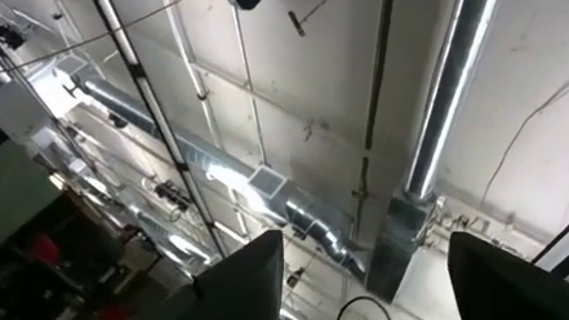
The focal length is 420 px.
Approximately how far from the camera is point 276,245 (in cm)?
9.4

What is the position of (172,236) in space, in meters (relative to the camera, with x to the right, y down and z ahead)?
(-1.220, 0.848, 4.723)

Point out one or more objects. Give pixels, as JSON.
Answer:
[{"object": "ceiling", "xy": [364, 249]}]

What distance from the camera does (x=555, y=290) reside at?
66 mm

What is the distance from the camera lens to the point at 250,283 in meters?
0.077

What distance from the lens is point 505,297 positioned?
0.074m

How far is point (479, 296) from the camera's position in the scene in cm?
8.4

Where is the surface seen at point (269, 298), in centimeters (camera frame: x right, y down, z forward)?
(-0.3, 2.9, 8.8)

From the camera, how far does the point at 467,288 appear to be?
88 mm

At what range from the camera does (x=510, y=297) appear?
72 millimetres

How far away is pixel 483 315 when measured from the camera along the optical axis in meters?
0.082
